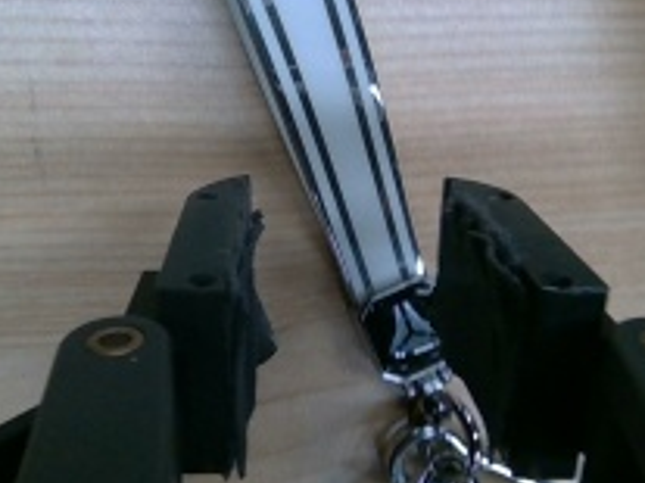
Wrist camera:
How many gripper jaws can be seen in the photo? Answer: There are two gripper jaws.
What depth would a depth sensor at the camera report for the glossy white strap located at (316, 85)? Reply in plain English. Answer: Maybe 104 mm.
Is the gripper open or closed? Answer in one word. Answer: Open
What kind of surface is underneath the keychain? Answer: The keychain is above a light wood-grain surface.
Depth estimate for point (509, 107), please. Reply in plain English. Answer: Roughly 130 mm.
